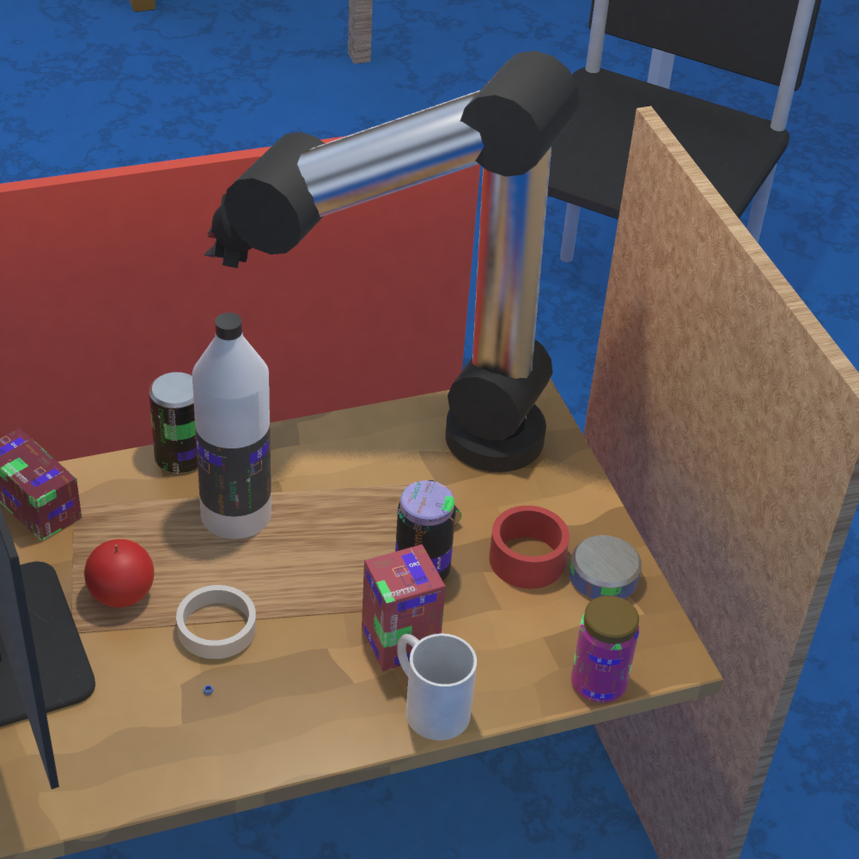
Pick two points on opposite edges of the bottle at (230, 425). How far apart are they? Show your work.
Physical span ≈ 8.6 cm
Opposite edges: (195, 427), (269, 424)
Span in pixels = √((269 - 195)² + (427 - 424)²) = 74 px
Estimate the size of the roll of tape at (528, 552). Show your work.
Physical span ≈ 10.5 cm
Opposite edges: (524, 588), (534, 506)
Span in pixels = √((534 - 524)² + (588 - 506)²) = 83 px
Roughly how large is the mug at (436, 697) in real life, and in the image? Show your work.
Physical span ≈ 11.7 cm
Opposite edges: (436, 634), (436, 740)
Span in pixels = 740 - 634 = 106 px
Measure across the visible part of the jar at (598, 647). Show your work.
Physical span ≈ 6.4 cm
Opposite edges: (576, 643), (634, 654)
Span in pixels = √((634 - 576)² + (654 - 643)²) = 59 px
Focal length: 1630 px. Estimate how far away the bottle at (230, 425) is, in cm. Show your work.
Distance from the camera = focal length × physical span / span in pixels = 1630 × 8.6 / 74 = 189.4 cm
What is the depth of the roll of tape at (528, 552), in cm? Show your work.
Distance from the camera = focal length × physical span / span in pixels = 1630 × 10.5 / 83 = 206.2 cm
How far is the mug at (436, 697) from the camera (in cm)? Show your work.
Distance from the camera = focal length × physical span / span in pixels = 1630 × 11.7 / 106 = 179.9 cm
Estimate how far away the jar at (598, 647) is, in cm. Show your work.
Distance from the camera = focal length × physical span / span in pixels = 1630 × 6.4 / 59 = 176.8 cm
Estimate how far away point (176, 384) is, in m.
2.023
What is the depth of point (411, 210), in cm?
242.4
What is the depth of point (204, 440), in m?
1.903
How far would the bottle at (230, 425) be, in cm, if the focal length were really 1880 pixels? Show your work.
Distance from the camera = focal length × physical span / span in pixels = 1880 × 8.6 / 74 = 218.5 cm
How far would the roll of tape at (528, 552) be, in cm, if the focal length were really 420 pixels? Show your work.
Distance from the camera = focal length × physical span / span in pixels = 420 × 10.5 / 83 = 53.1 cm
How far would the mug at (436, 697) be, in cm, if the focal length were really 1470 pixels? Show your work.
Distance from the camera = focal length × physical span / span in pixels = 1470 × 11.7 / 106 = 162.3 cm
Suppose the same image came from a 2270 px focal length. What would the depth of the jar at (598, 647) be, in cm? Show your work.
Distance from the camera = focal length × physical span / span in pixels = 2270 × 6.4 / 59 = 246.2 cm
